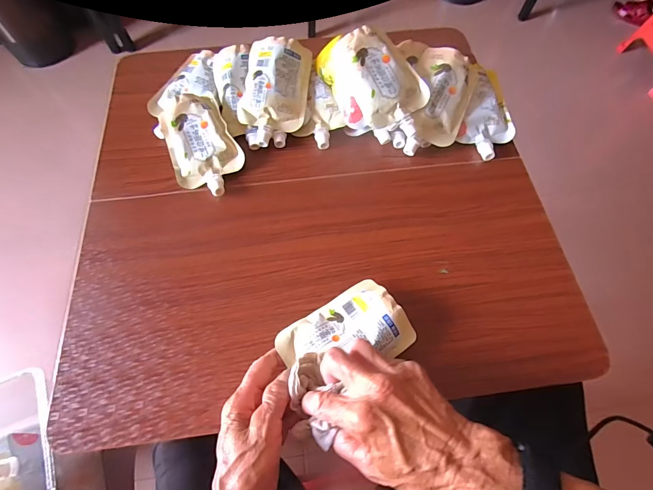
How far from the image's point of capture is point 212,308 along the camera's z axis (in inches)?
15.35

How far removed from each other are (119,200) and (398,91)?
389 millimetres

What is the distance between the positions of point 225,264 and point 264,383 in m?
0.158

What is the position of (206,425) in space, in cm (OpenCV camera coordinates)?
(-11.7, 17.6, 33.6)

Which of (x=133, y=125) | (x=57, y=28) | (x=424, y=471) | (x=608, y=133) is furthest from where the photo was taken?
(x=608, y=133)

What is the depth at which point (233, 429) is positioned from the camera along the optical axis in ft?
0.926

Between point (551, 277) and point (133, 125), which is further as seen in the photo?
point (133, 125)

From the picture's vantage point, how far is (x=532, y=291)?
1.298 ft

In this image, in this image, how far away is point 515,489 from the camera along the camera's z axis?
22.1 centimetres

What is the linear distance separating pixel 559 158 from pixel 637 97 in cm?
39.1

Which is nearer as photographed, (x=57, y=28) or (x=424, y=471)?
(x=424, y=471)

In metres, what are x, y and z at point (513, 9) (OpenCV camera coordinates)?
(0.887, -1.115, 1.635)

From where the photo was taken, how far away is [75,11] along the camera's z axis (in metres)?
1.424

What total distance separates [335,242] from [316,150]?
144 mm

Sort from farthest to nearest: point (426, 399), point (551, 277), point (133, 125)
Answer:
point (133, 125)
point (551, 277)
point (426, 399)

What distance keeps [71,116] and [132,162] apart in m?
1.575

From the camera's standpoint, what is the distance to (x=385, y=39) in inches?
18.32

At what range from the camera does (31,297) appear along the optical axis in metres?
1.323

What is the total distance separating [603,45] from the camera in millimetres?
1525

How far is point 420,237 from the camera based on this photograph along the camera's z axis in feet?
1.379

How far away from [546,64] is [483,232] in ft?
5.821

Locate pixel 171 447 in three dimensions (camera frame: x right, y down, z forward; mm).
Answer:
(-171, 224, 382)
